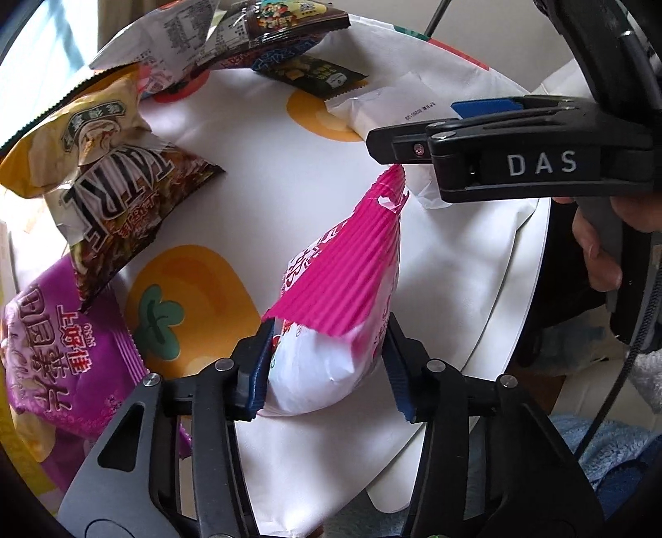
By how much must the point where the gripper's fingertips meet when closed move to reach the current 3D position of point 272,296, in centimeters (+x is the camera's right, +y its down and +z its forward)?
(-3.1, -1.3, 0.3)

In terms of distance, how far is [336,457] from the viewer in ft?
0.345

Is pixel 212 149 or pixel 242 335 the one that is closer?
pixel 242 335

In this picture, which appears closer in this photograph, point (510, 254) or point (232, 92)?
point (510, 254)

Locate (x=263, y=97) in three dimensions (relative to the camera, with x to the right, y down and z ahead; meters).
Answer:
(-0.056, -0.135, 0.182)

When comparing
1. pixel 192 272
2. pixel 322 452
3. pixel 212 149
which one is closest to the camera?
pixel 322 452

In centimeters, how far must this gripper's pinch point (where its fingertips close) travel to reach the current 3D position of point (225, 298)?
5.8

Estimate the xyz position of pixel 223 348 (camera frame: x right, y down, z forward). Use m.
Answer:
(-0.057, 0.050, 0.122)

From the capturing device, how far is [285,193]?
0.154m

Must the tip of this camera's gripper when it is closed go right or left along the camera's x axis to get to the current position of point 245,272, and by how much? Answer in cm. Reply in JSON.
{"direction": "left", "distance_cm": 4.6}

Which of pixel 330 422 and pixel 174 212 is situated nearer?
pixel 330 422

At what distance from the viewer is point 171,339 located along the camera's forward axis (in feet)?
0.393

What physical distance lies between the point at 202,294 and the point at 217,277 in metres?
0.013

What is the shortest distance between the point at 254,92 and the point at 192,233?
137 millimetres

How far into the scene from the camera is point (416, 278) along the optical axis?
14.4 cm

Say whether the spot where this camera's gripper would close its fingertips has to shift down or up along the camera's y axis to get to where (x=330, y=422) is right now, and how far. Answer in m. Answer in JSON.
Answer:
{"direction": "down", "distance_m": 0.053}

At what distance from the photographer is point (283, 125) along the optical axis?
0.565ft

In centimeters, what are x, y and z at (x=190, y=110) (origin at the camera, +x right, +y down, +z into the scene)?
(-12.2, -12.8, 17.3)

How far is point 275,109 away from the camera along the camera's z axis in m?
0.177

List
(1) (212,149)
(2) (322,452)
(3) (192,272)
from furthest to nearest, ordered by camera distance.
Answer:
(1) (212,149) > (3) (192,272) > (2) (322,452)

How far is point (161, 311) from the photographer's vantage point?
4.88 inches

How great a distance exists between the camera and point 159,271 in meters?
0.131

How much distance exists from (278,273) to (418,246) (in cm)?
8.6

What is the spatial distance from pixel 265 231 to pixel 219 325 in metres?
0.060

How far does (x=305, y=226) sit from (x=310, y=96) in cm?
12.4

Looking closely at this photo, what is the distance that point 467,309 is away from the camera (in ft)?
0.455

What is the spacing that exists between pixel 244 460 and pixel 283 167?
0.594 ft
